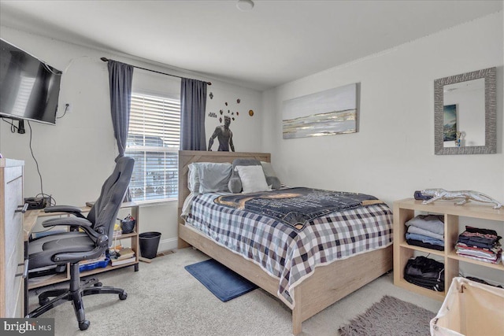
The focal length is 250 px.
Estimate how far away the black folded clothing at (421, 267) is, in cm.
224.2
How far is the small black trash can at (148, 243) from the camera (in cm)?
294.3
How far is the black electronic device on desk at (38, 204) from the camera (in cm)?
217.2
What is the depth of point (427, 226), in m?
2.260
